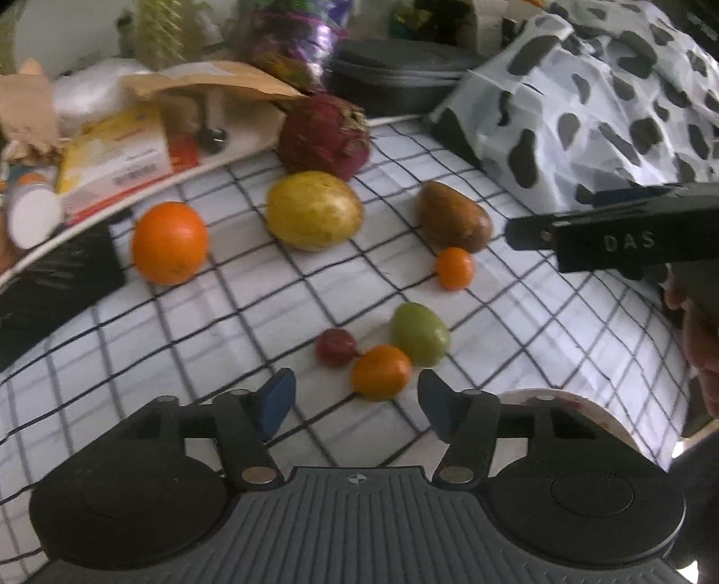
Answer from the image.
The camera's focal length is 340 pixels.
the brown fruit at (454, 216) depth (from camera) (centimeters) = 21.4
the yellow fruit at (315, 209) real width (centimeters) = 6.1
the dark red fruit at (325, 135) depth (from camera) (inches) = 8.4
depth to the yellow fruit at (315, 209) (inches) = 7.4
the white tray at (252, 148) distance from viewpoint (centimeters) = 26.7
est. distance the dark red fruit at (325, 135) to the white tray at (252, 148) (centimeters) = 9.1
